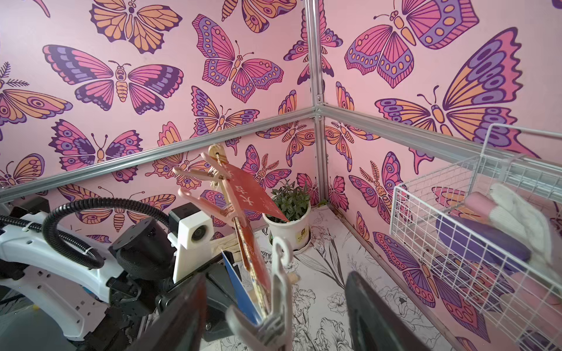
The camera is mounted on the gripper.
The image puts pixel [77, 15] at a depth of 49.3 cm.
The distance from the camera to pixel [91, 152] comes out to 60.6 cm.
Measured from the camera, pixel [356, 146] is 62.0 cm away.
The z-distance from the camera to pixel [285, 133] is 76.6 cm.
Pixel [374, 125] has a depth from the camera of 47.3 cm.
